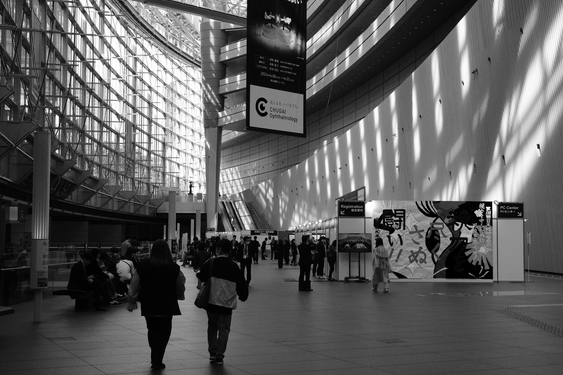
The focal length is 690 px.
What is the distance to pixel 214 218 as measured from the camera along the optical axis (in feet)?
234

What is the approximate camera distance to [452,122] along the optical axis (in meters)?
31.7

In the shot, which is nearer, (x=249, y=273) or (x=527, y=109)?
(x=249, y=273)

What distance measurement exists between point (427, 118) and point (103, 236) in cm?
3687

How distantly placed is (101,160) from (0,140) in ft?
72.3

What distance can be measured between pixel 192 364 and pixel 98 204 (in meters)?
40.2

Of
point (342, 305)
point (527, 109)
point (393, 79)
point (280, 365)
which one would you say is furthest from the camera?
point (393, 79)

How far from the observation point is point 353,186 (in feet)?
158

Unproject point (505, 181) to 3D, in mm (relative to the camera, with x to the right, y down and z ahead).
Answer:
(8617, -246, 26525)

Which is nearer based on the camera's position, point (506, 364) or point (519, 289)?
point (506, 364)

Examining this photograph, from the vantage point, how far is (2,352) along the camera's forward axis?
828 cm

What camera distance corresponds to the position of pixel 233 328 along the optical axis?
1073cm

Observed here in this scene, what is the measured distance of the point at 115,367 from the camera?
7.35 m

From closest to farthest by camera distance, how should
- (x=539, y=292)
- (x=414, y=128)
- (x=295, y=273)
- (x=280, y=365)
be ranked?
(x=280, y=365) → (x=539, y=292) → (x=295, y=273) → (x=414, y=128)

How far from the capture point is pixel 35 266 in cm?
1199

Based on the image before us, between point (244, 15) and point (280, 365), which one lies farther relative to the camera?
point (244, 15)

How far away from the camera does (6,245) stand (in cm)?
2804

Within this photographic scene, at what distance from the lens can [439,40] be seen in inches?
1555

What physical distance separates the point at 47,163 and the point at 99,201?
30.1m

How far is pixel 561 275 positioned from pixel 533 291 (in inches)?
209

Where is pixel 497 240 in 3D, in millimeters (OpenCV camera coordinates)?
(7168, 1764, 22878)

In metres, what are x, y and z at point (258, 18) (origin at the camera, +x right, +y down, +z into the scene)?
(-0.59, -4.42, 17.99)

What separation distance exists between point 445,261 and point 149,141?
1706 inches
